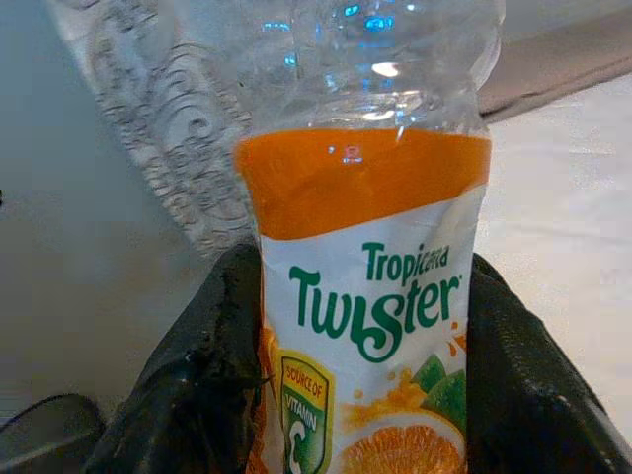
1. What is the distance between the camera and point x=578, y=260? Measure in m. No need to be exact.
0.30 m
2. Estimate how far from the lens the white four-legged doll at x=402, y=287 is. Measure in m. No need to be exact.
not visible
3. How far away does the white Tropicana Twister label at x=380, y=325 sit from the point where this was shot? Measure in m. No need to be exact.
0.06 m
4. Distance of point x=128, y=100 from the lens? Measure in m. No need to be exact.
0.43 m
